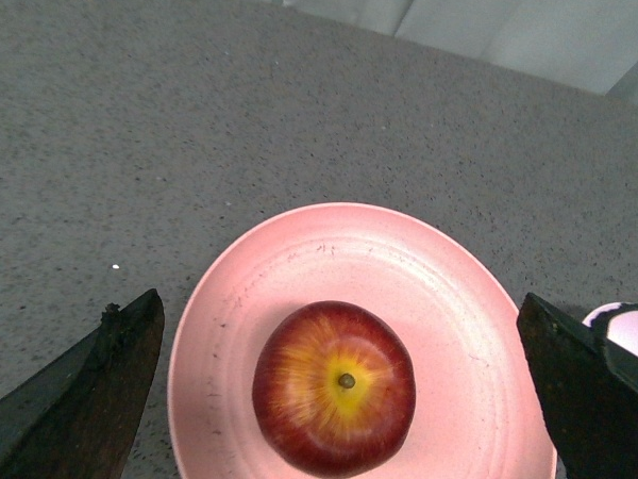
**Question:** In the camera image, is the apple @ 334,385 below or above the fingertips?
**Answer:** Below.

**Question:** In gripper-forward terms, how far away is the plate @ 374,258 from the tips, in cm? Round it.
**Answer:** Around 17cm.

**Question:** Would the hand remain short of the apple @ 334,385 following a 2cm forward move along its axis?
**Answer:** Yes.

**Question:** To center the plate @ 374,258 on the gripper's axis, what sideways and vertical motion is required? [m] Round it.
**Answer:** Right: 0.04m, down: 0.10m.

